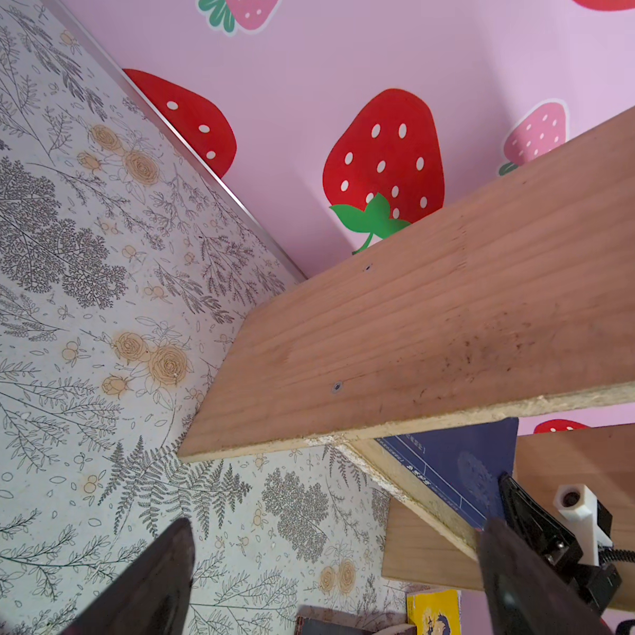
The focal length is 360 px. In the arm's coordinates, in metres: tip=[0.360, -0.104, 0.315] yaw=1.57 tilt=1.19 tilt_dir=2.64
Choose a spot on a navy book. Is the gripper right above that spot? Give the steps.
Navy book: at (457, 459)
Spot straight below the gripper: (30, 531)
Offset right in the image ≈ 0.209 m
Offset up in the image ≈ 0.048 m
Image right, in the arm's axes = (cos(yaw), sin(yaw)) = (cos(1.57), sin(1.57)) = (0.001, 1.000)
Image up, in the arm's axes = (-sin(yaw), cos(yaw)) = (-1.000, 0.001)
Move = offset right × image right + offset up × image up = 0.209 × (0.001, 1.000) + 0.048 × (-1.000, 0.001) = (-0.048, 0.209) m
Goal = tip + move = (0.360, -0.104) + (-0.048, 0.209) = (0.312, 0.105) m
Distance to move = √((-0.048)² + 0.209²) = 0.214 m
Lined up (within 0.02 m)? 0.214 ≥ 0.02, so no
